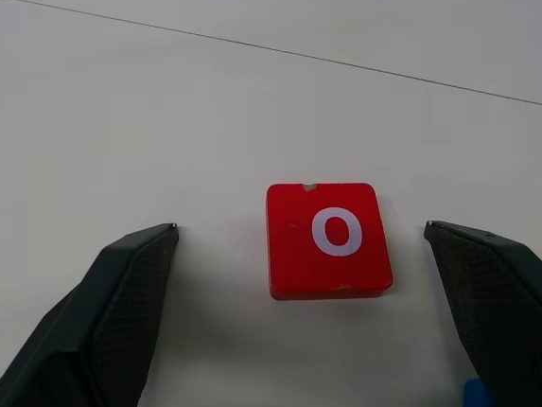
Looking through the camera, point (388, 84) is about 0.159 m away.
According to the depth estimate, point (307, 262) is 0.101 m from the camera.
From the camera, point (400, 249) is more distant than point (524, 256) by 0.044 m.
